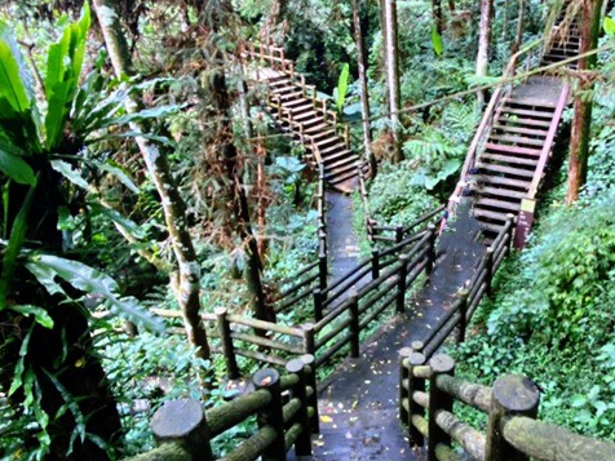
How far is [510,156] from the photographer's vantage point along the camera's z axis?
9857 mm

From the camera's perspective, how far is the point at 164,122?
4.33 m

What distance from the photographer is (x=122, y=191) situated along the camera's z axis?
6.29 meters

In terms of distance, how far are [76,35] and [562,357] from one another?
5.40 metres

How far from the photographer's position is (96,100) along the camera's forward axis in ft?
9.11

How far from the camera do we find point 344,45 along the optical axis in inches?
629

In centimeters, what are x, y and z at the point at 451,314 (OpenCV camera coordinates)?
(180, 102, 603)

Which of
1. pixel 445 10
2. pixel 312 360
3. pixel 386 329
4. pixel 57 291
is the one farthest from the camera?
pixel 445 10

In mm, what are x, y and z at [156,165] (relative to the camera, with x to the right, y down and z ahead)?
(-1118, -524, 4385)

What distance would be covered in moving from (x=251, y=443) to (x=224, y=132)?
3003 mm

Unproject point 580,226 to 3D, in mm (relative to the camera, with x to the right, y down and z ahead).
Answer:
(3658, -54, 6227)

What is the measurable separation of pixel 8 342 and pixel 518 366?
5036mm

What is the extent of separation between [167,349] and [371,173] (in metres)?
8.24

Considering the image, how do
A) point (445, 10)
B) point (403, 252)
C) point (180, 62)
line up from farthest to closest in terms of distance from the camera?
point (445, 10) > point (403, 252) > point (180, 62)

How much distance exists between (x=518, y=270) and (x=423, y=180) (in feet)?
12.7

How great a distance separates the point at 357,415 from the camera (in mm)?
5313

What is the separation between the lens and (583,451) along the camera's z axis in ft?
4.56

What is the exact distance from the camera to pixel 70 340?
9.24ft

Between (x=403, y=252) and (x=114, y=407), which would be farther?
(x=403, y=252)

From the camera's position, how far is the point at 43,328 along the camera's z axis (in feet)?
9.12

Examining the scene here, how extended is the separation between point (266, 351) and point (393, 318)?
2.77 meters

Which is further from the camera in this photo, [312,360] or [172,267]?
[172,267]

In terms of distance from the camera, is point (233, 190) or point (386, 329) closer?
point (233, 190)
